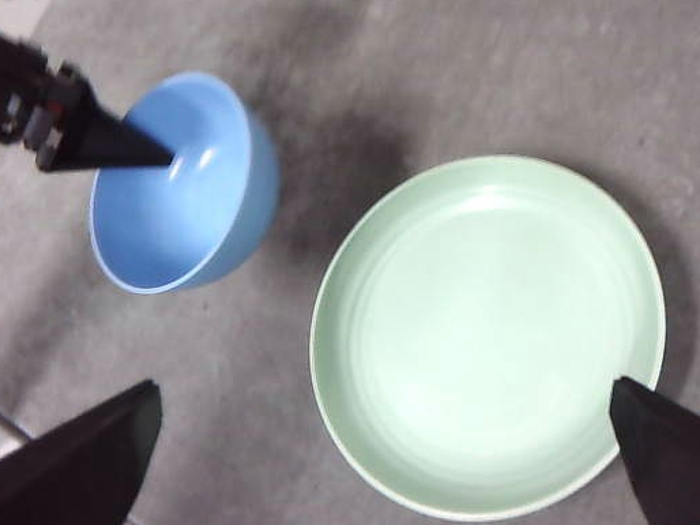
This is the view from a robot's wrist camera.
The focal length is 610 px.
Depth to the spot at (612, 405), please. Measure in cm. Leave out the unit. 11.9
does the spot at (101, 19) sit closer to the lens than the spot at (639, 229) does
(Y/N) N.
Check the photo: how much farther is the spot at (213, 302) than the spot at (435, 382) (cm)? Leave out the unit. 11.4
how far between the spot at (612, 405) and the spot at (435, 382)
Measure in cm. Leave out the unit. 23.6
